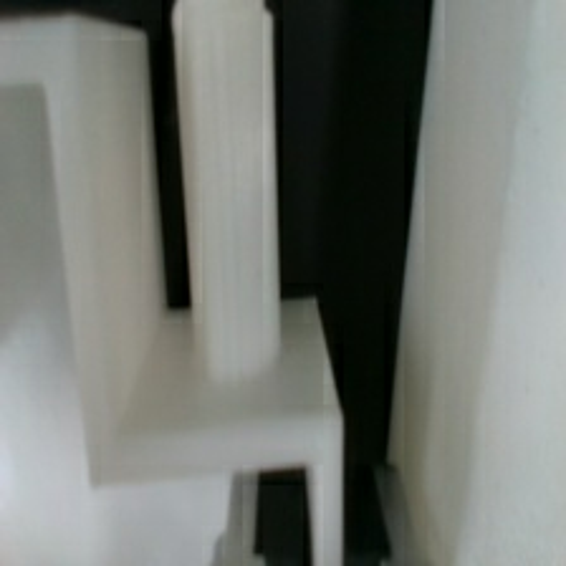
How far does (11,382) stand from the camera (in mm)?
81

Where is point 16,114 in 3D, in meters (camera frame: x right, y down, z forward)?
(-0.049, -0.017, 0.073)

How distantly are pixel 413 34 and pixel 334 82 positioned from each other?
1.6 cm

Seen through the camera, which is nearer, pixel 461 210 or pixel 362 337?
pixel 461 210

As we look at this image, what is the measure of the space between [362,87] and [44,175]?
61 mm

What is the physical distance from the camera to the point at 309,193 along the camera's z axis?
8.5cm

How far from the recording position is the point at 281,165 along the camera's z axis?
83mm

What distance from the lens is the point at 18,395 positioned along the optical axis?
0.266 feet

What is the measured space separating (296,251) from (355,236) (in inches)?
0.51

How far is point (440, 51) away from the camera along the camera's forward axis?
75mm

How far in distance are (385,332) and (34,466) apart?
0.078 m

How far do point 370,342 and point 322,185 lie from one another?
2.4 cm

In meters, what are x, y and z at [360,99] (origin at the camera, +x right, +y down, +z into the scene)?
(0.014, -0.020, 0.079)

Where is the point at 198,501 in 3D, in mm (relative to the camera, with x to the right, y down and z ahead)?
(-20, 28, 89)

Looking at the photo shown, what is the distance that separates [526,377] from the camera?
0.062 meters

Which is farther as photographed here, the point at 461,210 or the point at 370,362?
the point at 370,362

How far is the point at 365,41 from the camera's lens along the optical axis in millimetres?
76

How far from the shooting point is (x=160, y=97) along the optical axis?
0.260 feet

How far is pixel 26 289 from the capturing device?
7.8cm
